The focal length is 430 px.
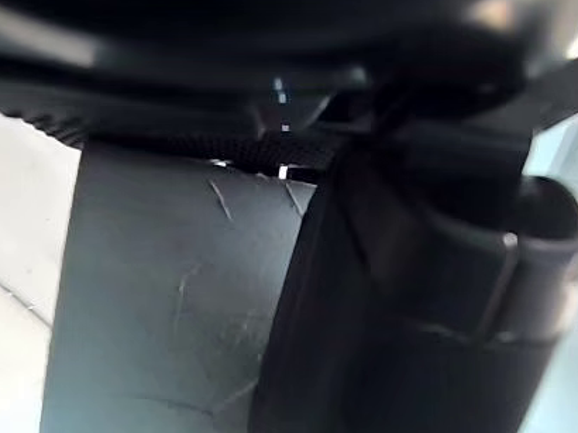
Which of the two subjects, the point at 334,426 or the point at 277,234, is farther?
the point at 277,234

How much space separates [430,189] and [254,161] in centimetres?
3.6

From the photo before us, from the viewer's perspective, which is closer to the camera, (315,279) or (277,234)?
(315,279)

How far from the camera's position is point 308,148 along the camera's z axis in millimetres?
69

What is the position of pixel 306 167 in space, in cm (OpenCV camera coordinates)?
(0.3, -0.9, 7.9)

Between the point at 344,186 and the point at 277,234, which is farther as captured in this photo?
the point at 277,234

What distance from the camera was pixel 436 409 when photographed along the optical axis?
0.052 metres

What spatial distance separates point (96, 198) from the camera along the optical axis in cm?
7.5

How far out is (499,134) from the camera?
56 millimetres

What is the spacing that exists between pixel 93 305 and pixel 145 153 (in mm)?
29

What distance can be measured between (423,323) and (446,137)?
2.3 centimetres

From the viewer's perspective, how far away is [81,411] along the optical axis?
7.3 cm

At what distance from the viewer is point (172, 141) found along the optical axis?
0.071 metres

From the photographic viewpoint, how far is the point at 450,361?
0.051 meters

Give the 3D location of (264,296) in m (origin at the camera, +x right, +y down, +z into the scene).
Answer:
(-0.005, 0.015, 0.080)

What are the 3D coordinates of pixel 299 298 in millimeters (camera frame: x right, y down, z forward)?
(2, 12, 64)

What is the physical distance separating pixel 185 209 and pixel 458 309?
0.050 metres

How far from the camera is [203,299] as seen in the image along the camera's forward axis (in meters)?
0.078

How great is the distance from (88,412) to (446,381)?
62 millimetres

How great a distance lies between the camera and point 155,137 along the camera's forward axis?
0.070 m

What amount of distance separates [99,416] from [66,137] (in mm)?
51
